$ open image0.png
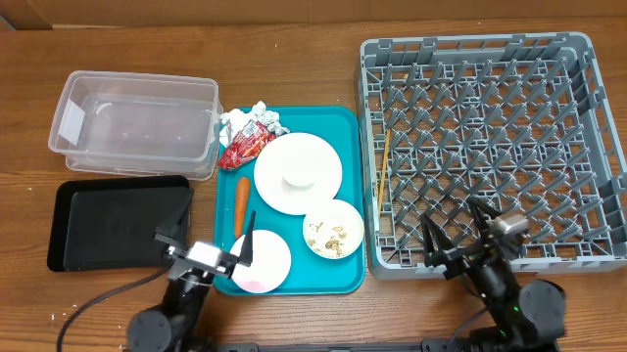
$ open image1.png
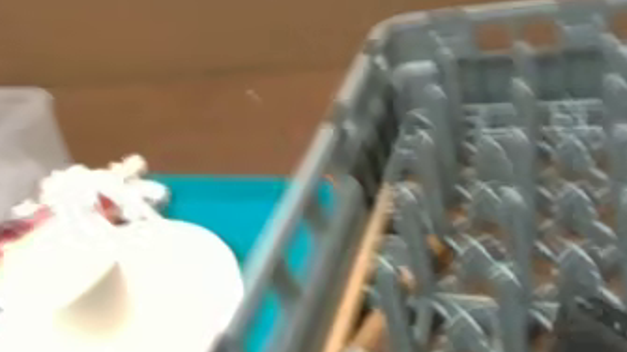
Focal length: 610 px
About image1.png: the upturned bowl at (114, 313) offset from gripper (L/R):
left 9.2 cm
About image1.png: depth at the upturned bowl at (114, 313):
35.8 cm
